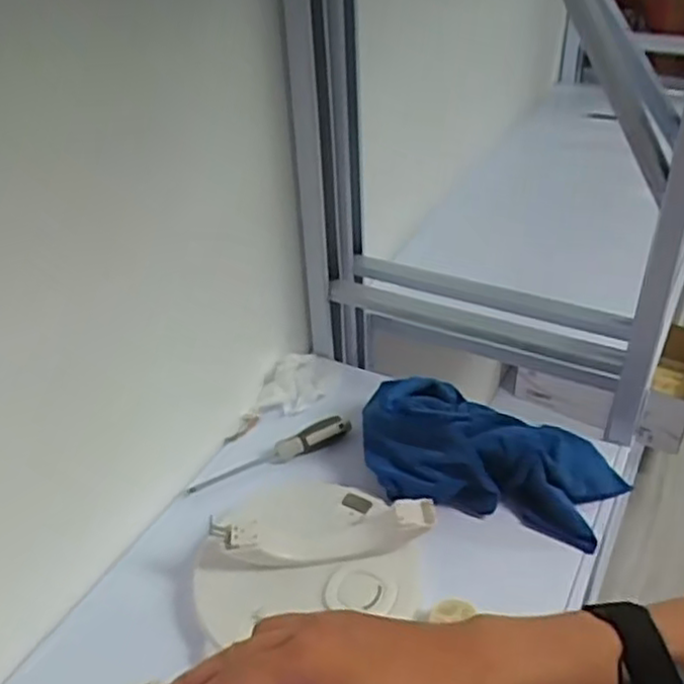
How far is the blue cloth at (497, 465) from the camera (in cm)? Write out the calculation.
Edge pixels: (363, 414), (632, 489)
Actual size parallel to the image plane ≈ 28.4 cm
Size in pixels = √((632 − 363)² + (489 − 414)²) = 279 px
Focal length ≈ 730 px
Distance from the camera = focal length × actual size ÷ size in pixels = 730 × 28.4 ÷ 279 = 74.3 cm
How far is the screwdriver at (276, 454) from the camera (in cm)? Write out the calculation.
Edge pixels: (187, 494), (341, 417)
Actual size parallel to the image plane ≈ 18.8 cm
Size in pixels = √((341 − 187)² + (494 − 417)²) = 172 px
Distance from the camera = focal length × actual size ÷ size in pixels = 730 × 18.8 ÷ 172 = 79.8 cm
